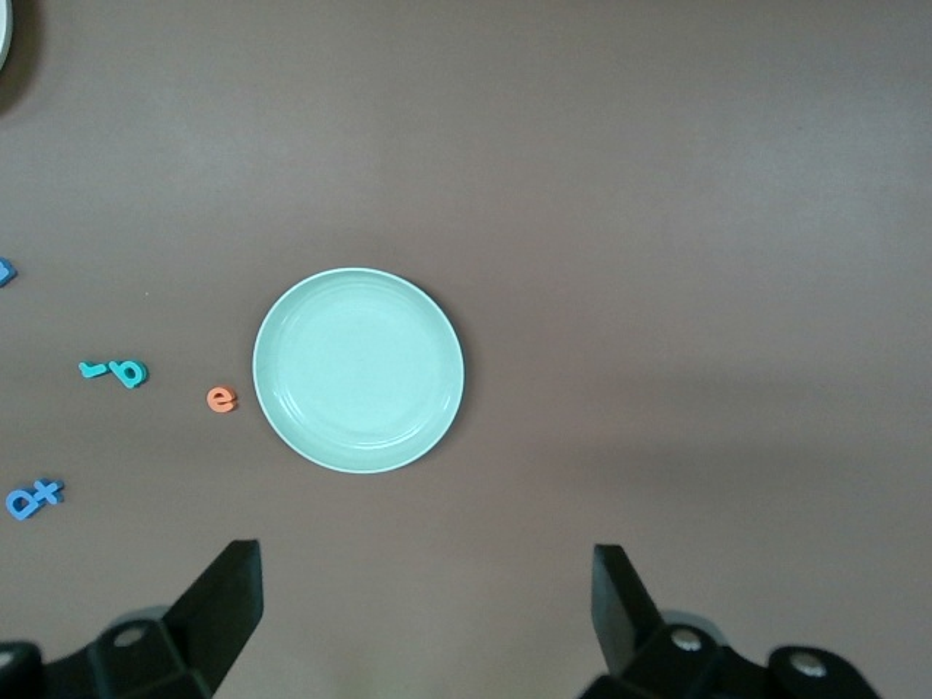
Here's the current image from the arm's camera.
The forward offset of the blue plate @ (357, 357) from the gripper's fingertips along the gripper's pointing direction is 38 cm.
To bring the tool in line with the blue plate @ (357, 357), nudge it left.
